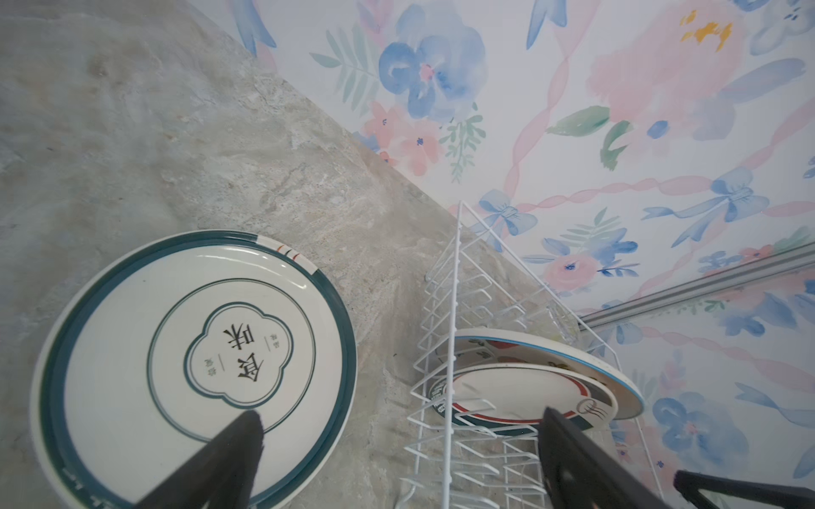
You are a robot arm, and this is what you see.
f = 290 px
**how far forward along the gripper's axis is the teal-rimmed plate seen at [194, 352] relative to the finger tips
Round it. Say it as you would aloud.**
Four inches

**On which side, left or right, of the fingers is the teal-rimmed plate seen at [194, 352]?**
Left

